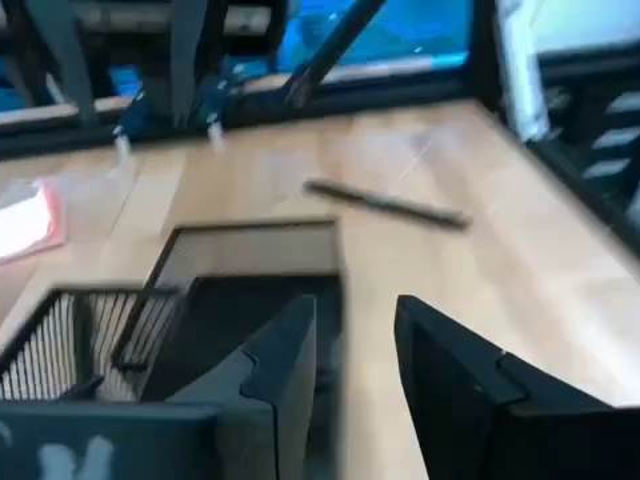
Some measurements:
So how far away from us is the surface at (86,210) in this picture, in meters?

Its depth is about 0.405 m.

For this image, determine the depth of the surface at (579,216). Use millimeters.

Estimated at 340 mm.

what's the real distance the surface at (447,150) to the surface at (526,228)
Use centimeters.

They're about 14.9 cm apart.

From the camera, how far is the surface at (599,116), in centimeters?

About 53.3 cm.

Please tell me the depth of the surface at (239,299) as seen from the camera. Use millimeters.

Somewhere near 277 mm.

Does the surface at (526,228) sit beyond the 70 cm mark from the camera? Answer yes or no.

no

